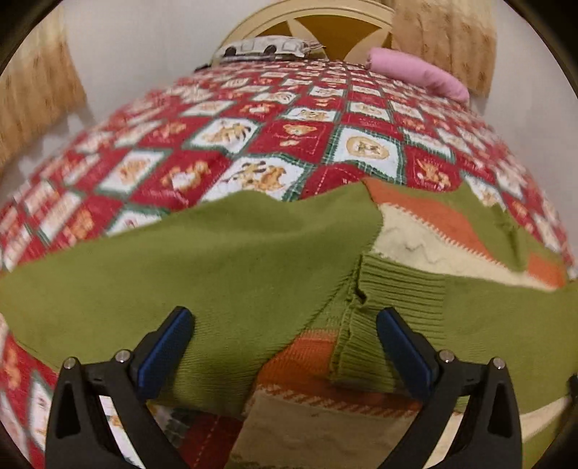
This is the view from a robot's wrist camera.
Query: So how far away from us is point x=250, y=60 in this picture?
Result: 87.8cm.
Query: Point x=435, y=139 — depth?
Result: 26.6cm.
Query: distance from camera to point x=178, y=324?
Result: 8.7cm.
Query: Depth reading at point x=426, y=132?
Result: 28.7cm.
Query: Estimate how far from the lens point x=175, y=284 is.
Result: 11.4cm.
